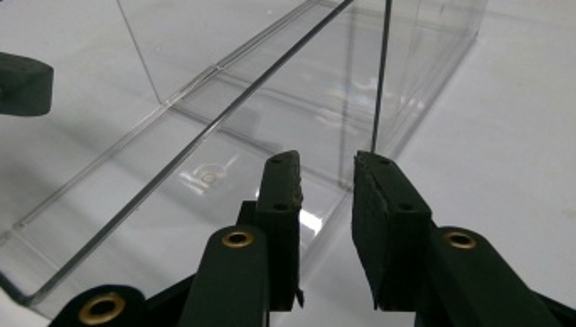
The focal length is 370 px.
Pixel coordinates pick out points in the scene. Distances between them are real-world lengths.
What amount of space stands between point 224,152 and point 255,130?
0.025 m

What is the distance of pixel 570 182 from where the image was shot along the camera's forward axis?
182mm

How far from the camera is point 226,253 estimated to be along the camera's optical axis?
66 mm

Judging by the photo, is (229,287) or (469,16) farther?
(469,16)

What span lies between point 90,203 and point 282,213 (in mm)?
165

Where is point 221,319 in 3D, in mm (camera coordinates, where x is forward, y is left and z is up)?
(51, 9, -22)

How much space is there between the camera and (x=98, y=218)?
0.193 meters

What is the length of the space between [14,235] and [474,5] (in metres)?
0.308

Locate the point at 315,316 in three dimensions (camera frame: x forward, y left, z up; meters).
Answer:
(0.148, -0.011, -0.062)

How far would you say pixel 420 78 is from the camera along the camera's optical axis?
19.5 centimetres

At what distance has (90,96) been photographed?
0.272 m

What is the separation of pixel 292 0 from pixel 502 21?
0.618 ft

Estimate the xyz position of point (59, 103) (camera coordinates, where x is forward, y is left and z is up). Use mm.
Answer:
(268, 165, 43)

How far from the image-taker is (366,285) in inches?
6.10

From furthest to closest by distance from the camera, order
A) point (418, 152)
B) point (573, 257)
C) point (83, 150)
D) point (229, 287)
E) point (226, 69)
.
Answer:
point (226, 69) > point (83, 150) > point (418, 152) > point (573, 257) > point (229, 287)

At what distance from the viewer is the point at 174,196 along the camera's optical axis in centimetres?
19.9

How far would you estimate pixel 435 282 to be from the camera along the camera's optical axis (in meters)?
0.066

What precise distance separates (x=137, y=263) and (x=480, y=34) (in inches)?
11.62

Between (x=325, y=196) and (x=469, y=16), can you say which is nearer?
(x=325, y=196)

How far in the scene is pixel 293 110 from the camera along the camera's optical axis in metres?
0.242

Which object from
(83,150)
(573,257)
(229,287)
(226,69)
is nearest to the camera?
(229,287)

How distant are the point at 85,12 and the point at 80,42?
6.8 cm

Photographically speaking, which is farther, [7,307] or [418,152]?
[418,152]
